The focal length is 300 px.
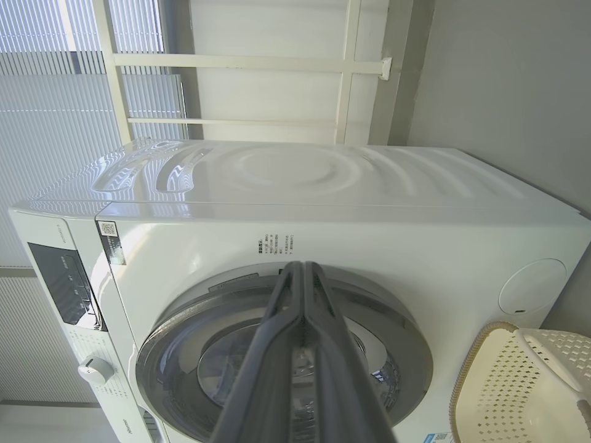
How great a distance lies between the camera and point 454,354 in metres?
0.486

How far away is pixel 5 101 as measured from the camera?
40.16 inches

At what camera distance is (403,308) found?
392 mm

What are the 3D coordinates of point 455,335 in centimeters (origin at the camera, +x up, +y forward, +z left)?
(-17.7, 46.3, -25.0)

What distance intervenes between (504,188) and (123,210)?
1.838 feet

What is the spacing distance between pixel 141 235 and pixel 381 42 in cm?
103.0

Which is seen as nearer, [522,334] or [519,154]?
[522,334]

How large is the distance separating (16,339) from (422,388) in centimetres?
202.5

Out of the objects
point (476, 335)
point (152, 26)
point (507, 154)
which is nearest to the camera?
point (476, 335)

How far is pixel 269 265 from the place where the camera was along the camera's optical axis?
388 mm

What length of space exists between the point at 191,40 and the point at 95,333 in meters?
0.932

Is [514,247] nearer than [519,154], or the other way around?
[514,247]

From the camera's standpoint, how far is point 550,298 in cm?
43.2

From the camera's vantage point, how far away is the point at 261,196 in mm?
414

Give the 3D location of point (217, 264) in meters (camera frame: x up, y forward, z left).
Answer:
(-0.057, 0.389, 0.101)

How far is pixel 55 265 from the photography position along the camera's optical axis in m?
0.391

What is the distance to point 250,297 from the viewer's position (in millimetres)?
367

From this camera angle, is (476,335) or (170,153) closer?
(476,335)

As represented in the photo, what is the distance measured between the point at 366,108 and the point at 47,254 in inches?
39.81

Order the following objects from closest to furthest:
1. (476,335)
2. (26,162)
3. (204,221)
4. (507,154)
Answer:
(204,221) < (476,335) < (507,154) < (26,162)

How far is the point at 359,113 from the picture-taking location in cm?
108.1

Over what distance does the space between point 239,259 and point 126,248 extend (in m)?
0.142

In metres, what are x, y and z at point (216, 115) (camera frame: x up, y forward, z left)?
(0.380, 1.068, 0.283)
